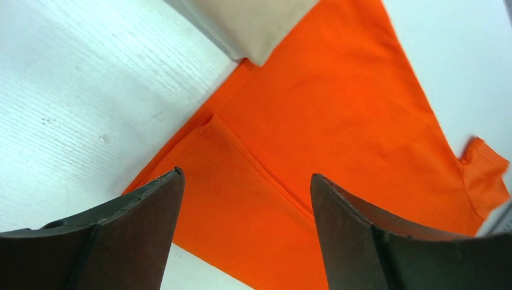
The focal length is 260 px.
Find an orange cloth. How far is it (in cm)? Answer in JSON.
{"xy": [326, 113], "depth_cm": 29.8}
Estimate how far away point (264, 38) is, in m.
0.206
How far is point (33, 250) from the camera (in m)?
0.051
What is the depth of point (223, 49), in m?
0.235
